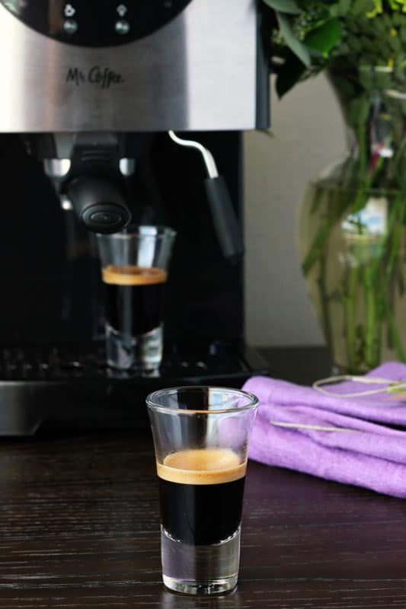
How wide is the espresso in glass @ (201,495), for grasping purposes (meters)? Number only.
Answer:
0.039
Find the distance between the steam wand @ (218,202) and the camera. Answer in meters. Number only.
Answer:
0.936
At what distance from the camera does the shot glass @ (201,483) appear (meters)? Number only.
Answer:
0.709
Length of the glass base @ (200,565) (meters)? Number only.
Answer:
0.035
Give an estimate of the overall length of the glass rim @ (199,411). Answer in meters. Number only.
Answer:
0.053
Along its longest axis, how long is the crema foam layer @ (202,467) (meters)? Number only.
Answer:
0.042
